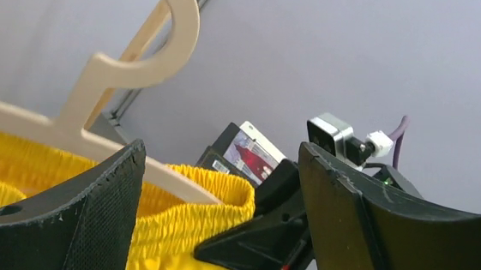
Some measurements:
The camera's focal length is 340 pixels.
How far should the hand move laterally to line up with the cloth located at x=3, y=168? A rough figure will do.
6 in left
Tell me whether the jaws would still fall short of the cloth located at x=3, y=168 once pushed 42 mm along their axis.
No
